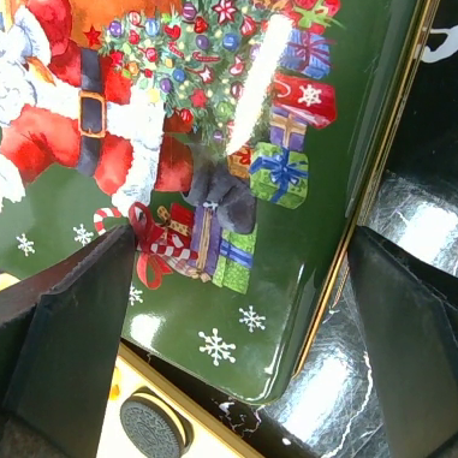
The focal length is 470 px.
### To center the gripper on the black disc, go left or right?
Left.

